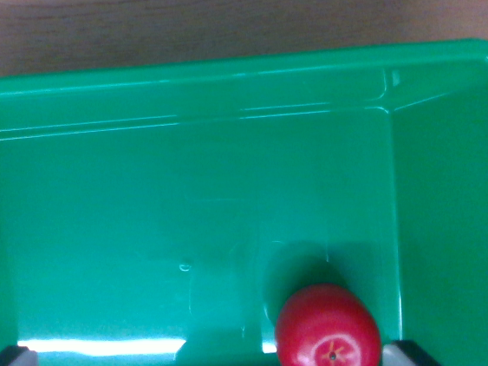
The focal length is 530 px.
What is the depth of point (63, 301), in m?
0.427
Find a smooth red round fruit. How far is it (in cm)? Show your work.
Pixel: (325, 327)
Edges: (276, 324), (375, 324)
Apparent span = 375 − 276 = 99 px
Real span ≈ 6.9 cm
Distance = focal length × real span ÷ apparent span = 530 × 6.9 ÷ 99 = 36.9 cm
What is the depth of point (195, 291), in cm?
42.9
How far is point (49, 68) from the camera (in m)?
0.415
